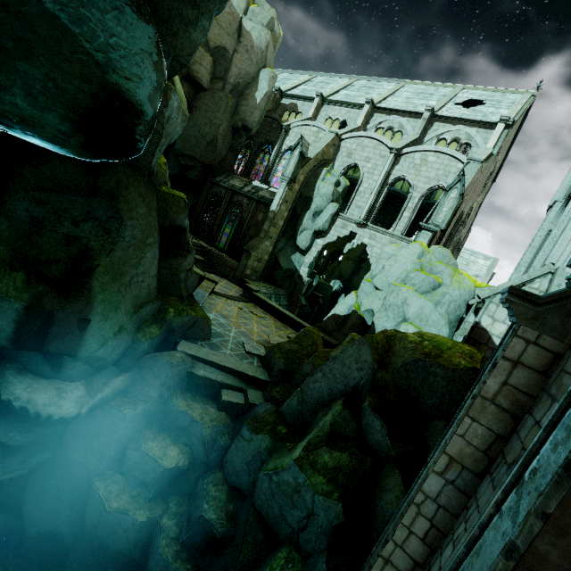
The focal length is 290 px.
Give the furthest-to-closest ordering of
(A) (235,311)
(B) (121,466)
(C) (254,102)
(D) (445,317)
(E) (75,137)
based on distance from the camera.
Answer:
(C) (254,102), (A) (235,311), (D) (445,317), (B) (121,466), (E) (75,137)

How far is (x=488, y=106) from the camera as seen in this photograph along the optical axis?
25.5 meters

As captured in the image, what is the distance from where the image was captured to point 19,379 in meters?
6.88

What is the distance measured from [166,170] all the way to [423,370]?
39.6 ft

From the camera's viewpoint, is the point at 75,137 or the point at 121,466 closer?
the point at 75,137

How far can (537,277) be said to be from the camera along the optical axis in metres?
7.74

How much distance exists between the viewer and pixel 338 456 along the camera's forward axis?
614cm

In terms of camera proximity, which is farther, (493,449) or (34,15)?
(34,15)

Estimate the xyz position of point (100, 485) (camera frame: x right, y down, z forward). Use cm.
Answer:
(-503, 545, 776)

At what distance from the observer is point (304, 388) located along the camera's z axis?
27.3ft

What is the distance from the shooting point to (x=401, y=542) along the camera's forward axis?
14.4 feet

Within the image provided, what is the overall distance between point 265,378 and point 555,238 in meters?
11.5

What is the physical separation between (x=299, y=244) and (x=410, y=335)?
1931 cm

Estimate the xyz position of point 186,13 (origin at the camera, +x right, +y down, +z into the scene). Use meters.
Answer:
(-2.36, -6.51, 6.84)

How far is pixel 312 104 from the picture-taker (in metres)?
31.0

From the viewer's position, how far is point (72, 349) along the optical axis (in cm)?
717

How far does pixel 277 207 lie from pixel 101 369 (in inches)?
719

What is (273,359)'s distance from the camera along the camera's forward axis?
1120 centimetres

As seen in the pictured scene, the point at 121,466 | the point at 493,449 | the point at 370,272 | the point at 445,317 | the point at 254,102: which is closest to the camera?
the point at 493,449

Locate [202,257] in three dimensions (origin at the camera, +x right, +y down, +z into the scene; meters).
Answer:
(-7.13, -2.43, 24.67)

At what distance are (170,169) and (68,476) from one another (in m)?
26.4

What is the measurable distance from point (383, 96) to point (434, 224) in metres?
19.6

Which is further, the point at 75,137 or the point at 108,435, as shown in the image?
the point at 108,435
